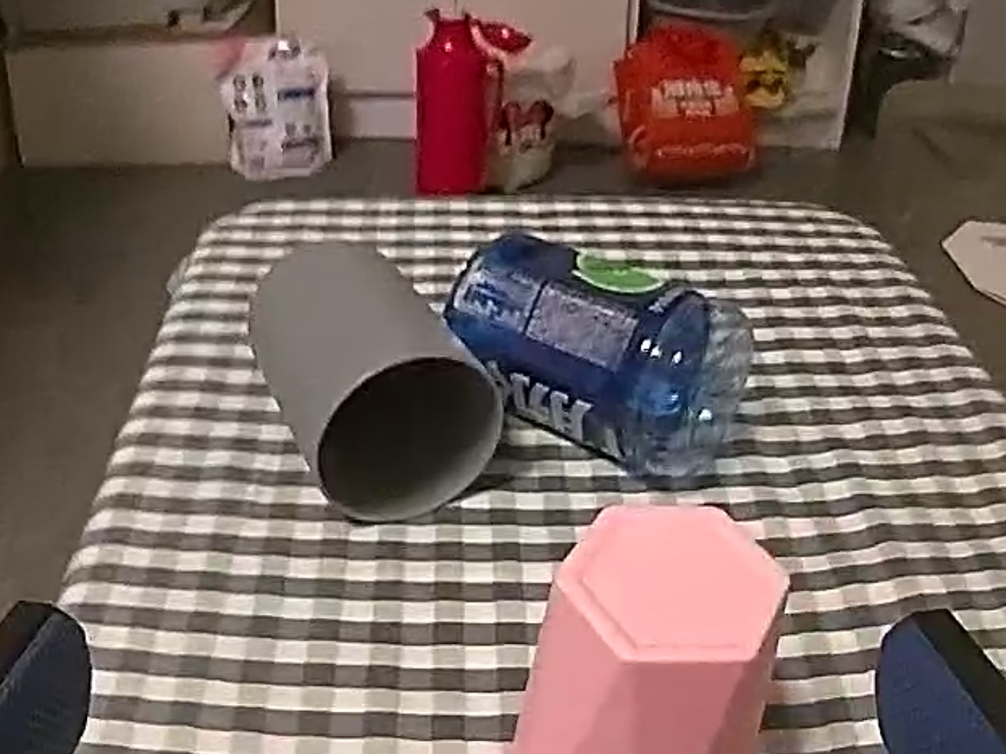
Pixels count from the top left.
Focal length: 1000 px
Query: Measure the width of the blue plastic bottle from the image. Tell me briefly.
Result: A gripper closing on the blue plastic bottle needs an opening of about 0.071 m.
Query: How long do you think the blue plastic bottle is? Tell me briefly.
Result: The estimated length of the blue plastic bottle is 0.120 m.
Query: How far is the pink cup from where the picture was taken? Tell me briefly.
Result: The distance from the camera to the pink cup is 0.198 m.
